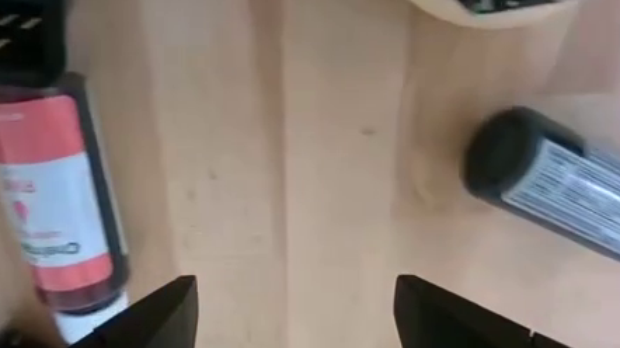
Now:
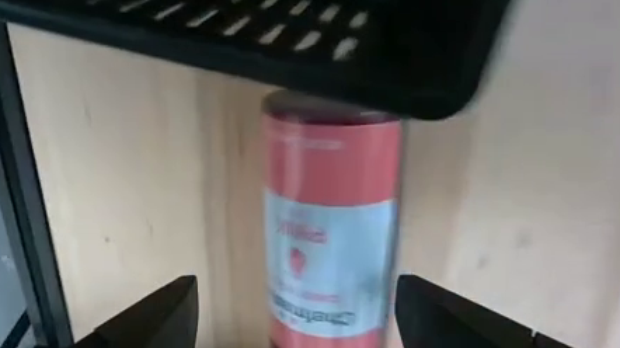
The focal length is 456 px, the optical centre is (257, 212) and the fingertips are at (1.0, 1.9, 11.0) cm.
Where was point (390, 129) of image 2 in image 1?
[59, 101]
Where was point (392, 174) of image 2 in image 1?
[75, 134]
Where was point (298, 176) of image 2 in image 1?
[2, 144]
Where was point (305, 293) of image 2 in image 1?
[34, 234]
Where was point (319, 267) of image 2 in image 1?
[37, 211]
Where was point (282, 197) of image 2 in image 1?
out of view
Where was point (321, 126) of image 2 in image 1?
[7, 104]
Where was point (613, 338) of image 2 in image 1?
[291, 236]
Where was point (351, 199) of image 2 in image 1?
[47, 155]
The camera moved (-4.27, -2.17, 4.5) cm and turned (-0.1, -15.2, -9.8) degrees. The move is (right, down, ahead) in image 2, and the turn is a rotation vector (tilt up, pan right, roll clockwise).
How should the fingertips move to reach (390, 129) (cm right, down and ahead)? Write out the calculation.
Same point in image 1: (59, 101)
Lens distortion: small
Without the rotation = (59, 101) rotated by (0.1, 15.2, 9.8) degrees = (210, 88)
Disparity in x = 210 - 390 = -180 px
Pixels from centre = 210 - 257 = -47 px
Depth = (focal length * move right - pixels from centre * move ahead) / disparity = (456 * (-4.27) - (-47) * 4.5) / (-180) = (-1947.12 - (-211.5)) / (-180) = -1735.62 / (-180) = 9.6 cm
Right of the camera = (x - centre x) * depth / focal length = (390 - 257) * 9.6 / 456 = 2.8 cm
Down from the camera = (y - centre y) * depth / focal length = (129 - 212) * 9.6 / 456 = -1.7 cm
From the fingertips = (right, down, depth) - fingertips = (2.8, -1.7, 9.6) - (1.0, 1.9, 11.0) = (1.8, -3.6, -1.4) cm
Is that point where the fingertips would close? no
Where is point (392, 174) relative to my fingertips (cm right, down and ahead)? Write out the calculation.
Same point in image 1: (75, 134)
Lens distortion: small
Without the rotation = (75, 134) rotated by (0.1, 15.2, 9.8) degrees = (219, 120)
Disparity in x = 219 - 392 = -173 px
Pixels from centre = 219 - 257 = -38 px
Depth = (focal length * move right - pixels from centre * move ahead) / disparity = (456 * (-4.27) - (-38) * 4.5) / (-173) = (-1947.12 - (-171)) / (-173) = -1776.12 / (-173) = 10.3 cm
Right of the camera = (x - centre x) * depth / focal length = (392 - 257) * 10.3 / 456 = 3.0 cm
Down from the camera = (y - centre y) * depth / focal length = (174 - 212) * 10.3 / 456 = -0.9 cm
From the fingertips = (right, down, depth) - fingertips = (3.0, -0.9, 10.3) - (1.0, 1.9, 11.0) = (2.0, -2.8, -0.7) cm
Is that point where the fingertips would close? no
